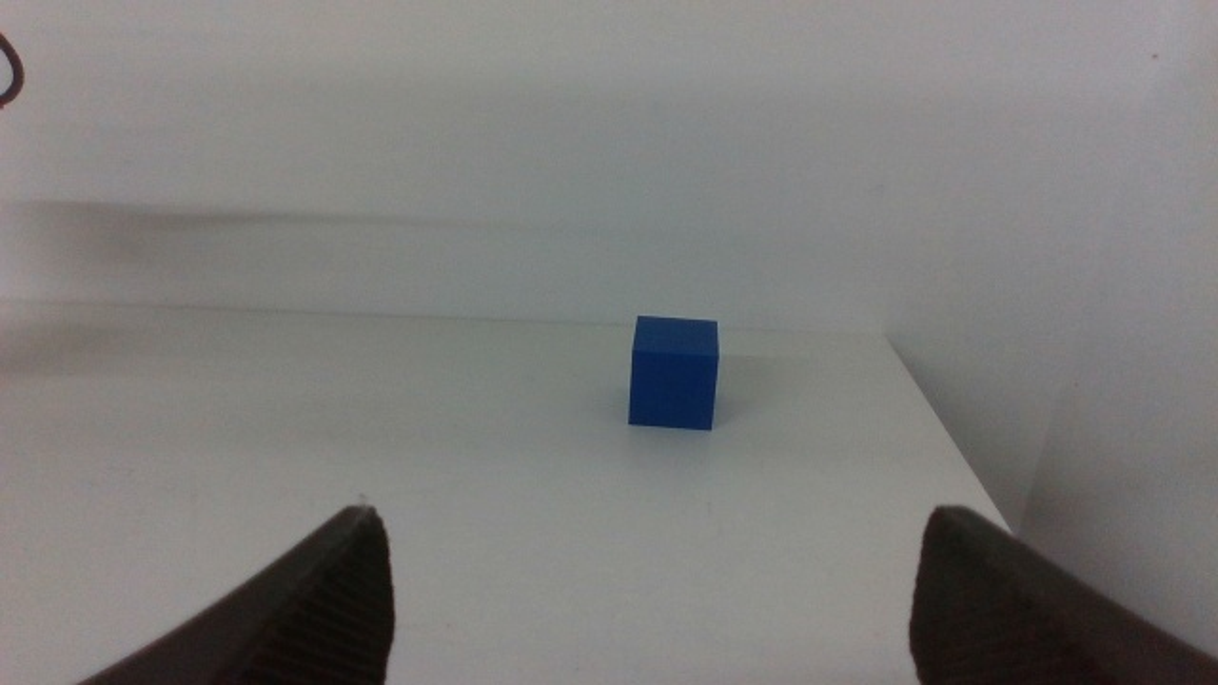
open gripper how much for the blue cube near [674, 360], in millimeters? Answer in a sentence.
The breadth of the blue cube near [674, 360] is about 48 millimetres.

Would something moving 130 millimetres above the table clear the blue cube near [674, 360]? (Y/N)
Y

